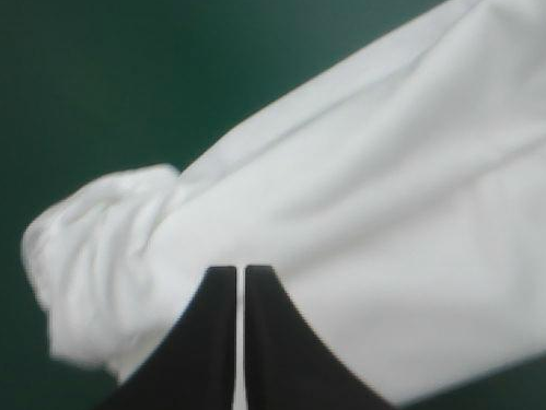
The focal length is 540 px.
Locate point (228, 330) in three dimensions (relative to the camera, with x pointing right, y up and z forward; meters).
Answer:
(-0.007, -0.021, 0.091)

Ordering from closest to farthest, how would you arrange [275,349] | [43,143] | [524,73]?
[275,349], [524,73], [43,143]

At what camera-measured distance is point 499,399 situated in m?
0.239

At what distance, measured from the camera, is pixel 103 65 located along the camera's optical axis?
278mm

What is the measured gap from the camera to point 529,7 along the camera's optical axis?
0.221m

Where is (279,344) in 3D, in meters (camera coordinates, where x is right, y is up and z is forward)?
(0.001, -0.021, 0.086)

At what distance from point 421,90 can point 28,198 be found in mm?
215

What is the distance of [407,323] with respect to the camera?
241 mm

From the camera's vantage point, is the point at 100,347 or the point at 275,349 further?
the point at 100,347

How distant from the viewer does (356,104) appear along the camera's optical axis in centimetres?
24.0

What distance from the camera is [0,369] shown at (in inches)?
12.33

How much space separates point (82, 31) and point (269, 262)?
0.159 metres

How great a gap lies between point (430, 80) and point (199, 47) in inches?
4.36

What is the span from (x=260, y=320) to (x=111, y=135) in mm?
212

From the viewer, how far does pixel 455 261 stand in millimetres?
237

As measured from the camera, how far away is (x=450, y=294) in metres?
0.237
